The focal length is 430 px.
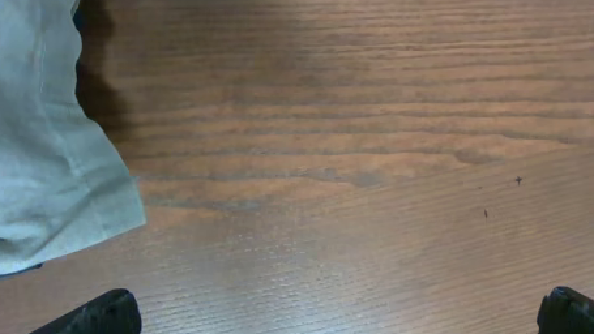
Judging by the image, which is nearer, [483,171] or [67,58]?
[67,58]

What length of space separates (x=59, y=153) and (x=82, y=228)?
0.120 feet

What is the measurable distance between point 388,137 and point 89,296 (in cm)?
20.8

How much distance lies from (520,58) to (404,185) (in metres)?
0.144

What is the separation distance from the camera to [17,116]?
18.9 cm

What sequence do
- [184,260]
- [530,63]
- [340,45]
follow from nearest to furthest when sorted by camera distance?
[184,260] → [340,45] → [530,63]

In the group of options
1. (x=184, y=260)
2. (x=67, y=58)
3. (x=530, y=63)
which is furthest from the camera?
(x=530, y=63)

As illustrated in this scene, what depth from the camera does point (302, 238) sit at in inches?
10.87

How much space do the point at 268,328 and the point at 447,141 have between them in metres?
0.176

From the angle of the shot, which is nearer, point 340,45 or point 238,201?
point 238,201

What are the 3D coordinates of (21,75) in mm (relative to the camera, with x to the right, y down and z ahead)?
(-118, -40, 194)

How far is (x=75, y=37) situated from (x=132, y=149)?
0.075 meters

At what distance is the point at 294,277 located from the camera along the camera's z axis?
0.895ft

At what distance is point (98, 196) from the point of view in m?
0.195

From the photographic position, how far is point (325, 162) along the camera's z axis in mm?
284

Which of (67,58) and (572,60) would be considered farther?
(572,60)

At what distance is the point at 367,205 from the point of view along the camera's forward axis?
0.935ft

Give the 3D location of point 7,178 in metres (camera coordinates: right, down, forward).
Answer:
(-0.114, 0.004, 0.179)

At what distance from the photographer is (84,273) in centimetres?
25.5

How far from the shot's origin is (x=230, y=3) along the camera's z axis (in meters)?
0.285

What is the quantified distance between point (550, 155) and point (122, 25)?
31.7 cm

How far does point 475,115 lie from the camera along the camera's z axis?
0.305 meters

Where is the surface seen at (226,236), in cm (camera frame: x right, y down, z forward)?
(-4.3, 4.3, 26.9)
